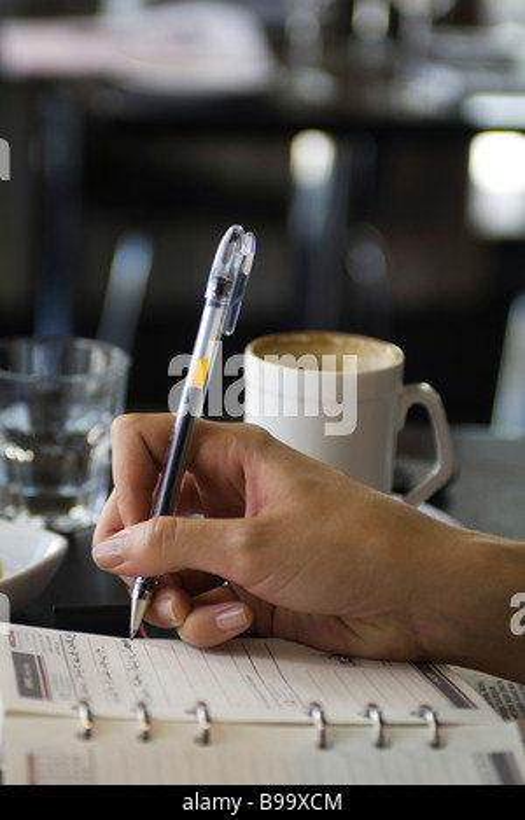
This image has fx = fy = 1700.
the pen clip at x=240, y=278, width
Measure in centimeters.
Approximately 0.5 centimeters.

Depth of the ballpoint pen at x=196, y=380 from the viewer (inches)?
Roughly 25.1 inches from the viewpoint.

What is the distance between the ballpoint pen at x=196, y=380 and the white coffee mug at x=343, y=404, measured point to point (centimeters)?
They're about 8.2 centimeters apart.

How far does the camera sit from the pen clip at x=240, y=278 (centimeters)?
Somewhere near 64.9 centimeters.

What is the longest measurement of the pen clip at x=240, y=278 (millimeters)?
About 40 millimeters, I think.

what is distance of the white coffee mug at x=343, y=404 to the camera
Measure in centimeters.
I'd estimate 69.6 centimeters.

